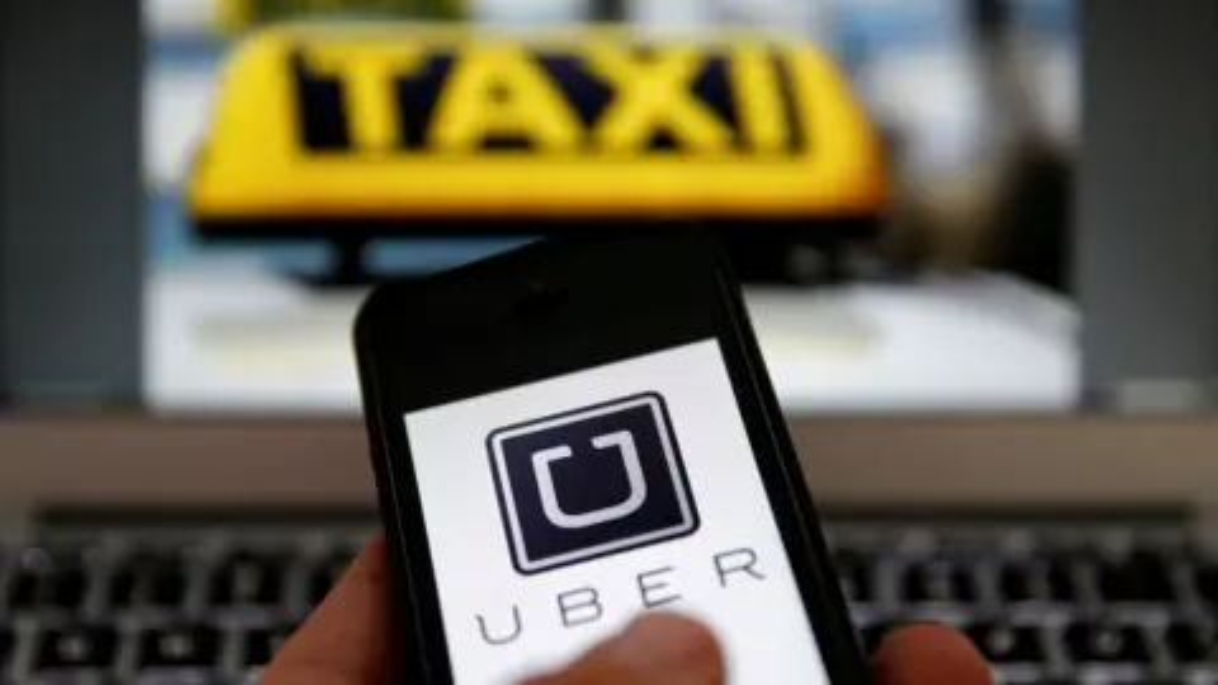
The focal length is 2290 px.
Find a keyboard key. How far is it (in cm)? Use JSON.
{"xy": [1107, 643], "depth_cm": 43.6}
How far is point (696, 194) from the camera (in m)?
0.52
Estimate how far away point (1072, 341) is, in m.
0.51
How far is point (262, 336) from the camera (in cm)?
51.4
